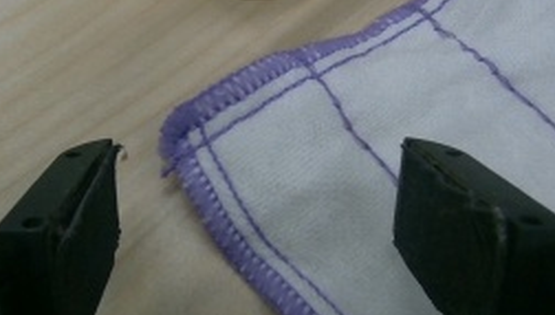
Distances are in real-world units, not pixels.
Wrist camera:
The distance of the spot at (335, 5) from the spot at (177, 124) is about 6.4 centimetres.
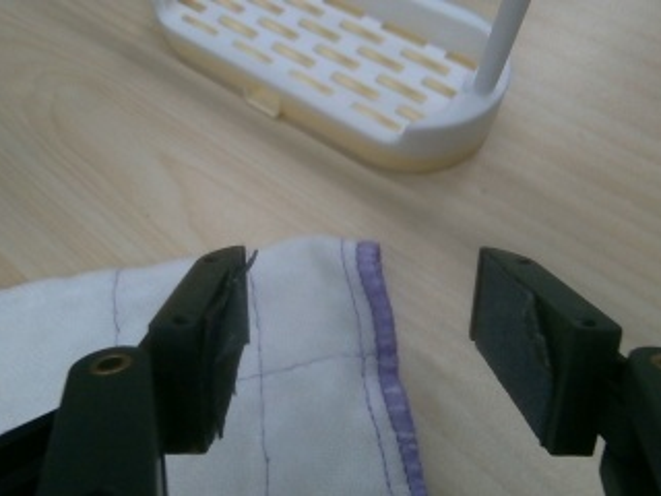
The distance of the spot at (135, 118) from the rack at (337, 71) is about 9.0 centimetres.
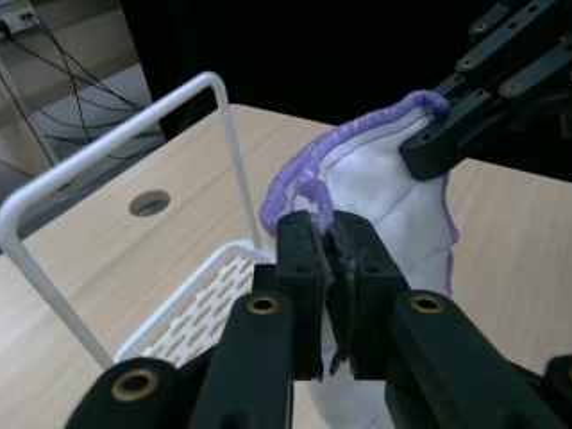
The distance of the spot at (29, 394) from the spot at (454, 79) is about 36.2 centimetres.
